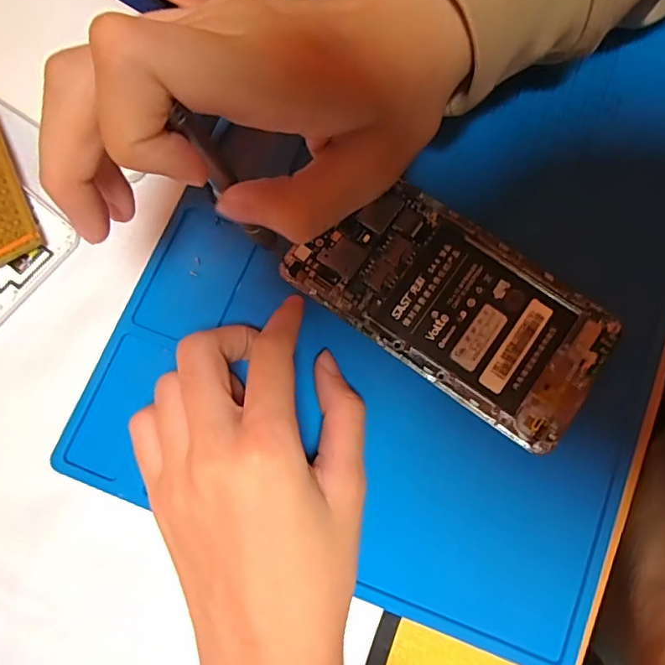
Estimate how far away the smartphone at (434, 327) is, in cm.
22.2
